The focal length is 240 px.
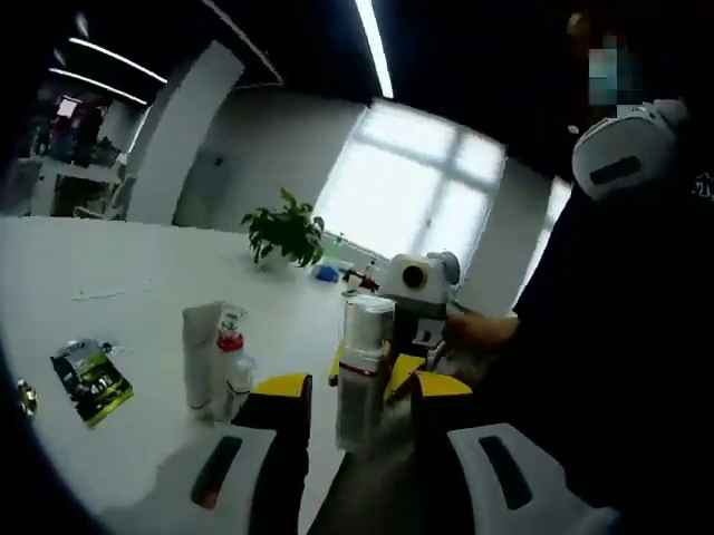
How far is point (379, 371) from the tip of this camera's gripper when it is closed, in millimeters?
17

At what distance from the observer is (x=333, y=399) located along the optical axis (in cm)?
40.3

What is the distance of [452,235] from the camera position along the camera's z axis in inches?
89.71

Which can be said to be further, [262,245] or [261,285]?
[262,245]

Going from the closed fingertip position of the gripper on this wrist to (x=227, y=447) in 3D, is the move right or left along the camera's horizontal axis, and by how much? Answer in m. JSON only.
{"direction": "left", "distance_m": 0.041}

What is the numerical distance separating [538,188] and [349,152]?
7.309 ft

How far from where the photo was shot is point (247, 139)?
262.7cm

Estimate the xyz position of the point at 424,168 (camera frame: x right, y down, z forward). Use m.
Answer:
(0.673, -1.044, 2.308)

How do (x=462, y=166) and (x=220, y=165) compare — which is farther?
(x=220, y=165)

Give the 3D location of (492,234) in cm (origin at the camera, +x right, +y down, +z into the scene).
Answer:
(135.5, -32.8, 215.5)

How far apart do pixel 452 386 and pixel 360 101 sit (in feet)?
10.187

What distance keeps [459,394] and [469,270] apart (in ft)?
7.771

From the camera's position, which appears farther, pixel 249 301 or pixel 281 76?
pixel 281 76

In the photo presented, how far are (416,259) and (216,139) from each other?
3.852 metres

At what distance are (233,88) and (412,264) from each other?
4.385 meters

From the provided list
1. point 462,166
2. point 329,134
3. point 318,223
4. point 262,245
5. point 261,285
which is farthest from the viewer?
point 329,134

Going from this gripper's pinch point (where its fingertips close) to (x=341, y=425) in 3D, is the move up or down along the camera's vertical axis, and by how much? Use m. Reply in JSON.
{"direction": "down", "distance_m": 0.058}

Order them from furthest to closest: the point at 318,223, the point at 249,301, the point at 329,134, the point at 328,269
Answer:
the point at 329,134, the point at 328,269, the point at 318,223, the point at 249,301

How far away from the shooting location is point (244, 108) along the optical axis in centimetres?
264.5

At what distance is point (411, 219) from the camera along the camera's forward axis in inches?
92.83

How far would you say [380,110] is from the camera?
2369 mm

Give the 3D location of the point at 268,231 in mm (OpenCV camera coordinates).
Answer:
(-398, -149, 942)

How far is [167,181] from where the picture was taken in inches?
78.49

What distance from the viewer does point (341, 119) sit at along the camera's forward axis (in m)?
2.440

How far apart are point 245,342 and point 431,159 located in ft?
8.117

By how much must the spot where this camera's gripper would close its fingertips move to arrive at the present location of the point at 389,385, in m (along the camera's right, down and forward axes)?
(0.021, 0.026, 0.012)

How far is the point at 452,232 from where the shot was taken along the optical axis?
2.276 metres
